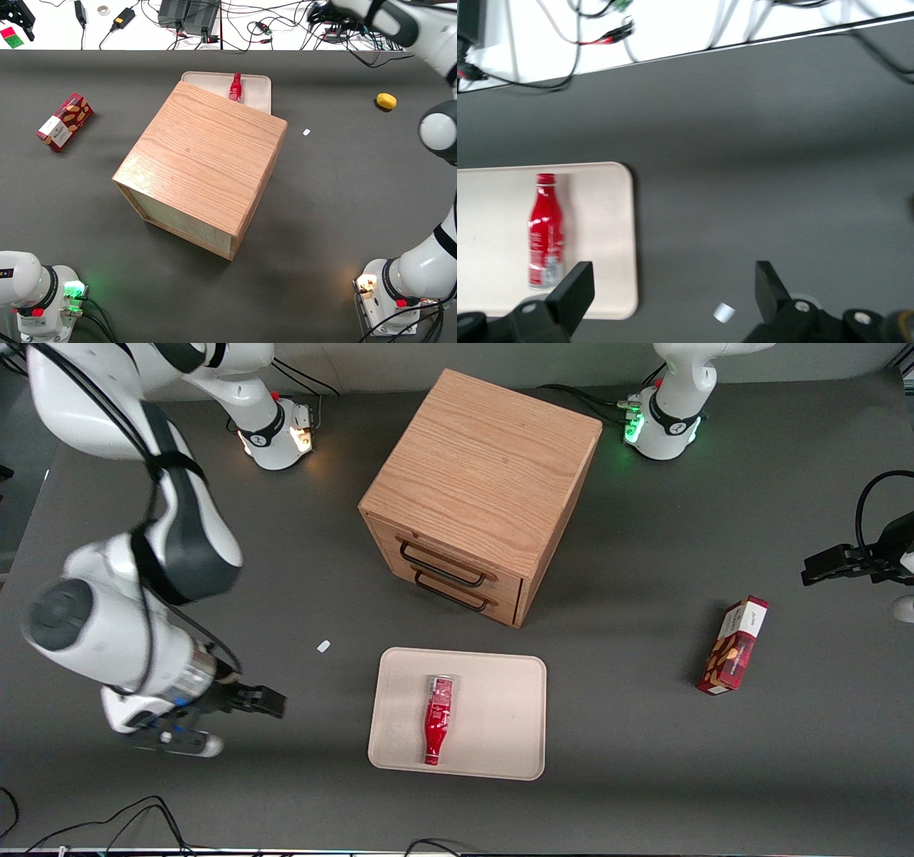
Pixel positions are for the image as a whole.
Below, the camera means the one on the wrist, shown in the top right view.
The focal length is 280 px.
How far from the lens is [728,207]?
459 mm

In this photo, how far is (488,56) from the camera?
507 millimetres

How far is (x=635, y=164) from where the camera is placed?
475 millimetres

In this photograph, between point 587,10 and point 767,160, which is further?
point 587,10

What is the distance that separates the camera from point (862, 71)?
0.44 meters

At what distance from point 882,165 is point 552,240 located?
0.55m

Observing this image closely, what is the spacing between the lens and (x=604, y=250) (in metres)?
0.47

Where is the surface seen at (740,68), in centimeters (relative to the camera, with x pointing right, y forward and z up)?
(8.7, 45.8, 17.3)

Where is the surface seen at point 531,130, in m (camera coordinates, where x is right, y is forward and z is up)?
(-0.286, 0.496, 0.075)

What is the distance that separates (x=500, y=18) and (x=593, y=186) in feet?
1.18

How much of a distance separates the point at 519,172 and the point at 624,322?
32.4cm

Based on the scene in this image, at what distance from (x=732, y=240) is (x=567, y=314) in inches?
14.64

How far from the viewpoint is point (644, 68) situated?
1.559 ft

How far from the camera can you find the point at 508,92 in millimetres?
500

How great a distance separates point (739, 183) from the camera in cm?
45.7

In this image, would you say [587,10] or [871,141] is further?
[587,10]

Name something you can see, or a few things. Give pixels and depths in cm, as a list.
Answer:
- tray [607, 236]: 47.0 cm
- bottle [546, 232]: 44.7 cm
